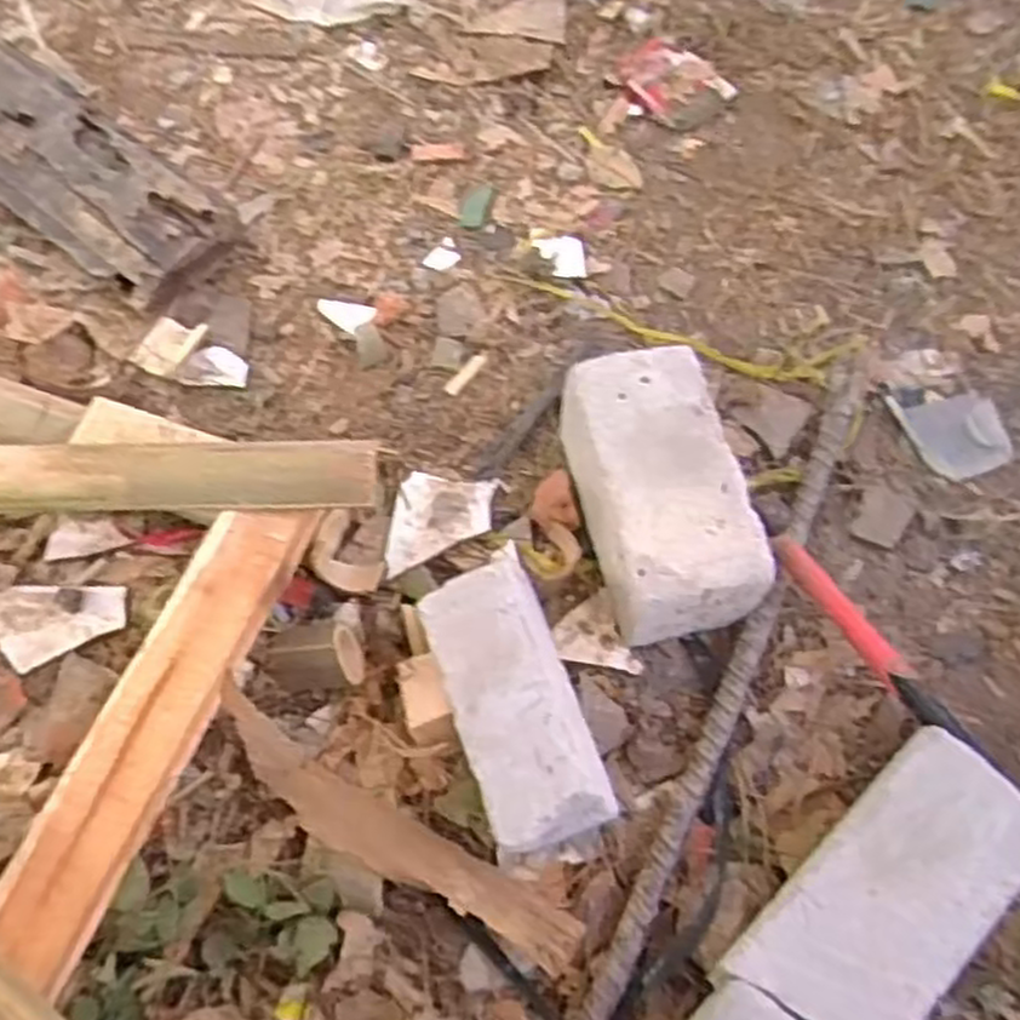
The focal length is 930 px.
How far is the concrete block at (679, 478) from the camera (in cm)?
70.5
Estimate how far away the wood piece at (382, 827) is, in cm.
62.8
